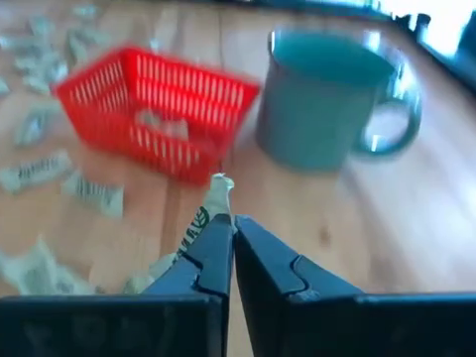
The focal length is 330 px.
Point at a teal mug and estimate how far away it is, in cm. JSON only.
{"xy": [319, 60], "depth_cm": 31.2}
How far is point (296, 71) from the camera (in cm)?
24.0
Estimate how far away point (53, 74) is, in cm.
36.7
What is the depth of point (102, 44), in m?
0.45
